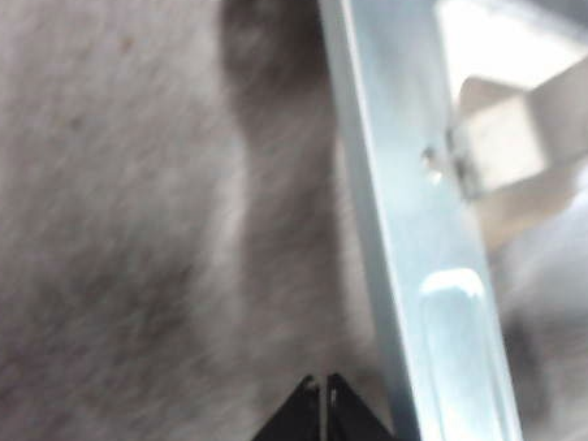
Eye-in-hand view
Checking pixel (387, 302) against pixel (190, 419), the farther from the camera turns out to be pixel (190, 419).
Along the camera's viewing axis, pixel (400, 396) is 103 mm out.
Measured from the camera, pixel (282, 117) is 155 mm away.
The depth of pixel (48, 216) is 114 mm.
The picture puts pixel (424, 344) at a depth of 107 mm.
